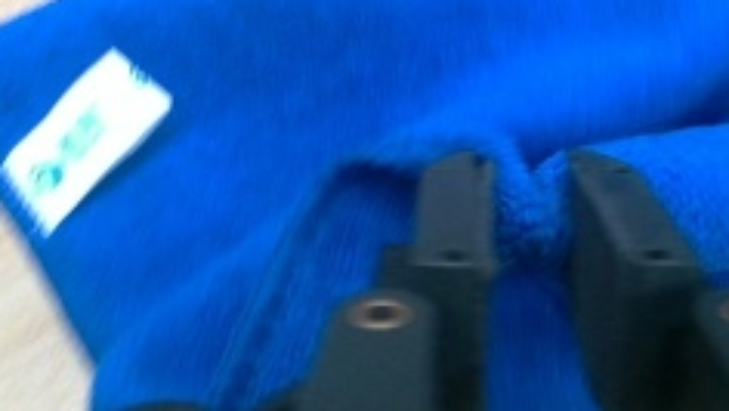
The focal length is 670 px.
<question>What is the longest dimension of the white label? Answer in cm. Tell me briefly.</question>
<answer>Based on the photo, the length of the white label is estimated at 3.4 centimetres.</answer>
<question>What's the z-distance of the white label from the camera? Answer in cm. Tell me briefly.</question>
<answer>From where the picture was taken, the white label is about 13.0 centimetres away.</answer>
